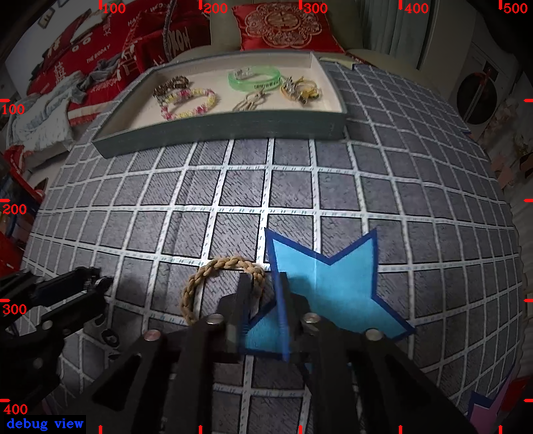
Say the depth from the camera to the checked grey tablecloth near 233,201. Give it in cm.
16.0 cm
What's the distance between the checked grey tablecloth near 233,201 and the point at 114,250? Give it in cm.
11.7 cm
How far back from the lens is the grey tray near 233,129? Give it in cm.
17.7 cm
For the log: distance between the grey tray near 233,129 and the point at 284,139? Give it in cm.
5.0 cm
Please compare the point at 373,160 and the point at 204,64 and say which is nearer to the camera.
the point at 373,160
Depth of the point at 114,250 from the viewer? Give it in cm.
14.8 cm
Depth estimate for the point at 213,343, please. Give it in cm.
6.9 cm
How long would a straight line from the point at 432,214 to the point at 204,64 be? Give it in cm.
39.5 cm
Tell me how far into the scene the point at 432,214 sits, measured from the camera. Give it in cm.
14.3 cm
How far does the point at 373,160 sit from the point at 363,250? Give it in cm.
9.5 cm
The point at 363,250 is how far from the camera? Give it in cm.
13.6 cm
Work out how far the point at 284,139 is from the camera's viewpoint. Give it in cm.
18.7 cm
